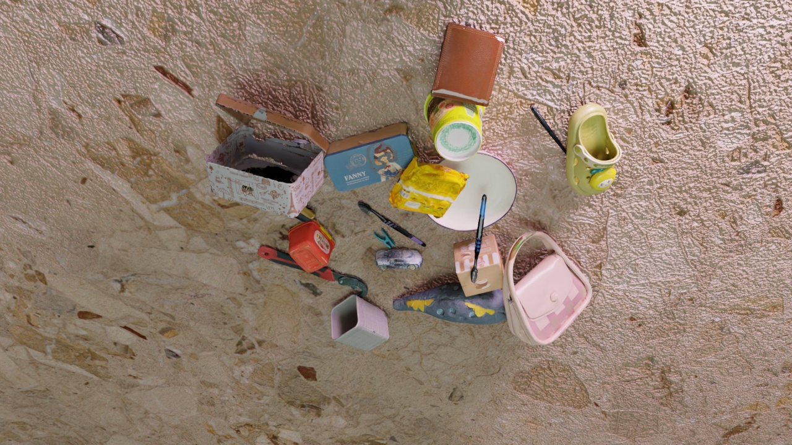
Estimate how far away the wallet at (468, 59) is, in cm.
94.5
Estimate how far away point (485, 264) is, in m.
1.183
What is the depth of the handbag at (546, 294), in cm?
120.5
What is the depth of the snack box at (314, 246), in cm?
120.8
